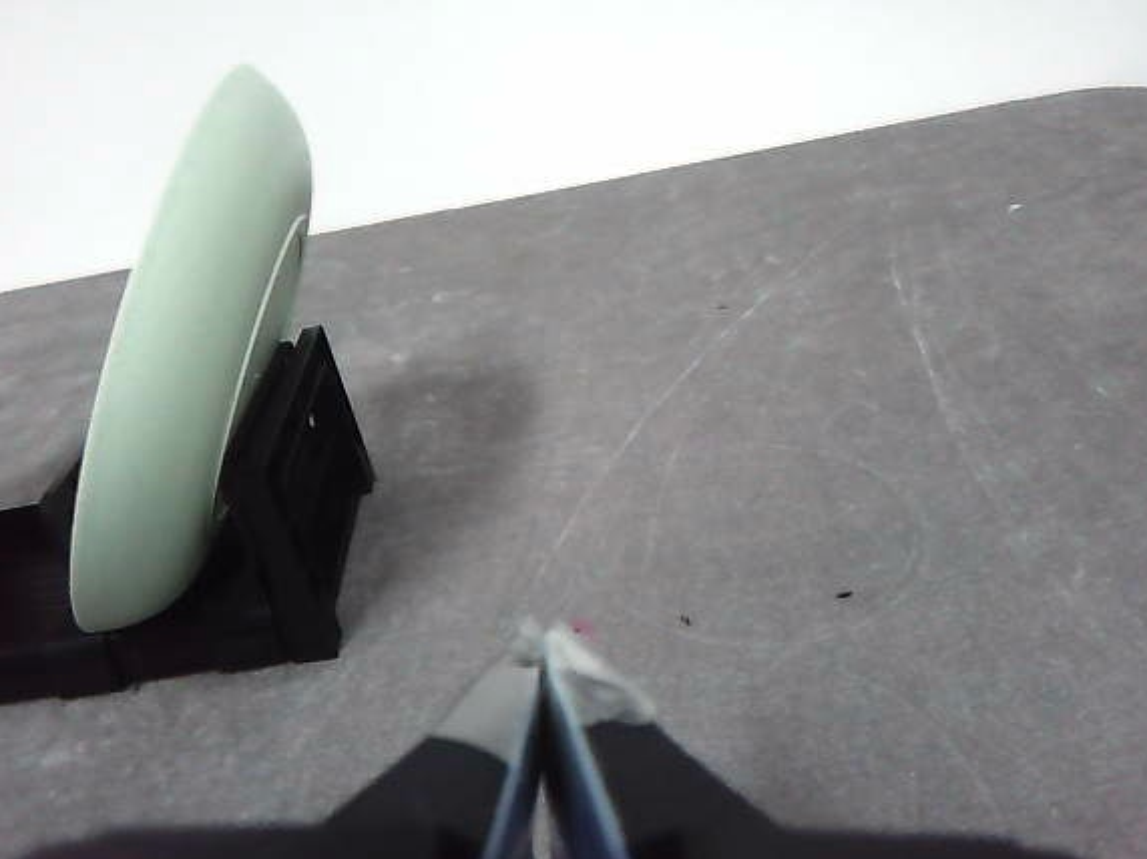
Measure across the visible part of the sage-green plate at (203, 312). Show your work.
Real size ≈ 17.5 cm
Edges: (91, 629), (282, 96)
Apparent size = √((282 - 91)² + (629 - 96)²) = 566 px
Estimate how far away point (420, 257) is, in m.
0.658
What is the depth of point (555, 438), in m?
0.415
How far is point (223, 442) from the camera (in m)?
0.265
